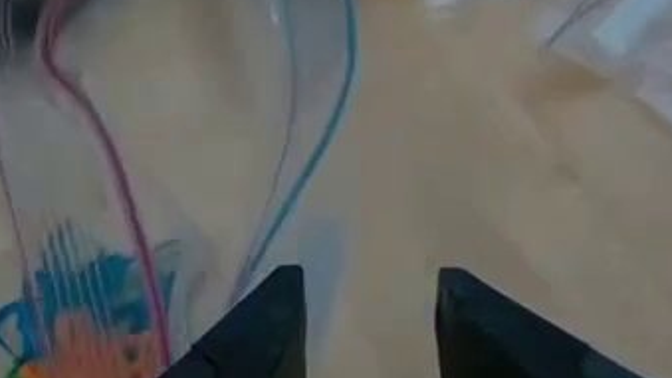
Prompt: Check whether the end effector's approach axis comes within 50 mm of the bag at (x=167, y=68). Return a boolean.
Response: false

